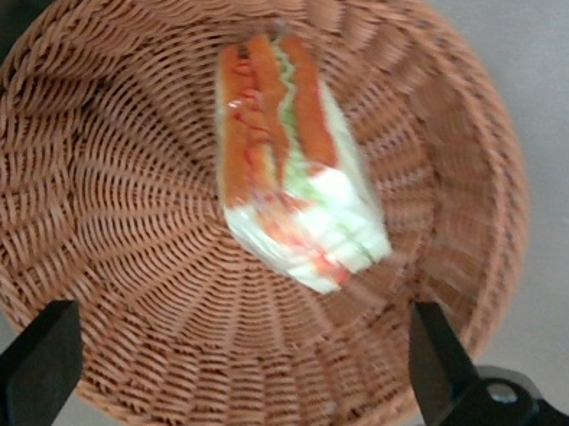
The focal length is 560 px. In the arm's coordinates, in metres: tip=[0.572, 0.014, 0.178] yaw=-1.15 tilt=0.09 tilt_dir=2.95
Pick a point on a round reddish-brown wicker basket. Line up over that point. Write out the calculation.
Round reddish-brown wicker basket: pixel (215, 354)
Going straight down, the gripper lands at: (265, 236)
Gap right in the image ≈ -0.045 m
Gap up in the image ≈ -0.135 m
Image right, in the arm's axes = (cos(yaw), sin(yaw)) = (cos(-1.15), sin(-1.15)) = (0.408, -0.913)
Image up, in the arm's axes = (-sin(yaw), cos(yaw)) = (0.913, 0.408)
Move = gap right · image right + gap up · image up = -0.045 · (0.408, -0.913) + (-0.135) · (0.913, 0.408) = (-0.142, -0.014) m
Target = tip + move = (0.572, 0.014) + (-0.142, -0.014) = (0.430, 0.000) m
Length of the move = √((-0.142)² + (-0.014)²) = 0.143 m
Lined up before moving (within 0.02 m)? 0.143 ≥ 0.02, so no
